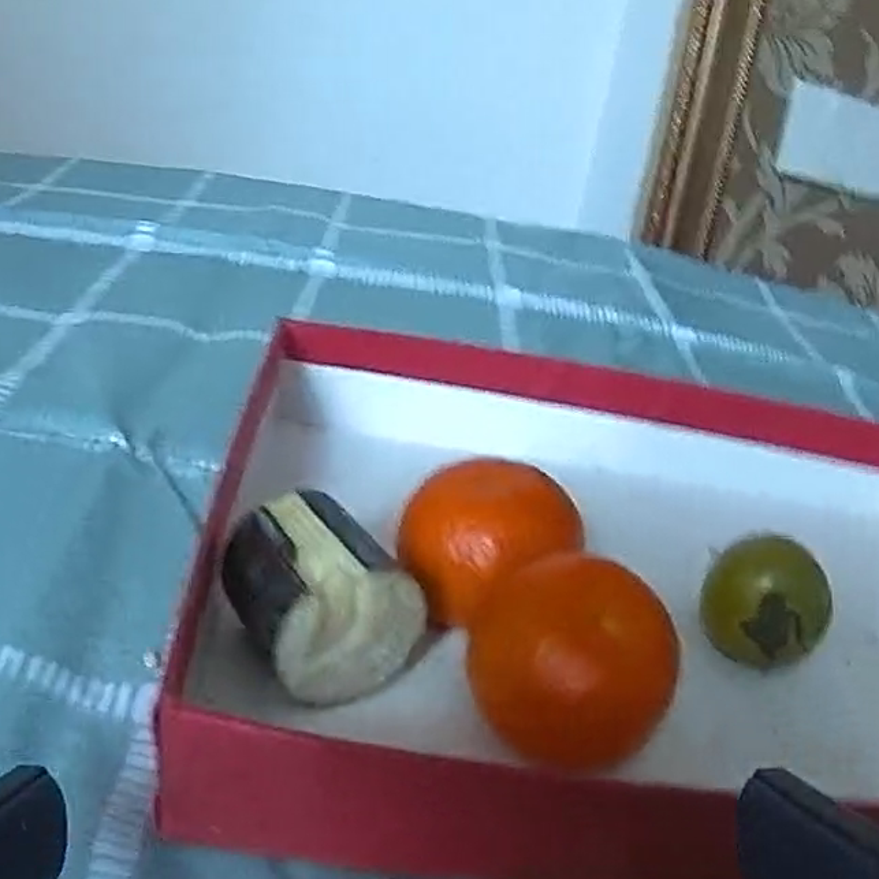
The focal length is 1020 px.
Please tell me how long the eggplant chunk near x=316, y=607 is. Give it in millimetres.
About 47 millimetres
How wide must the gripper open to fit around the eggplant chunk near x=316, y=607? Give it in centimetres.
About 2.8 centimetres
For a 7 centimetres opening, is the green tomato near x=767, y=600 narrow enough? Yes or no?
Yes
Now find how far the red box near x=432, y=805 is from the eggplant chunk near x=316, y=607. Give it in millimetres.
About 51 millimetres
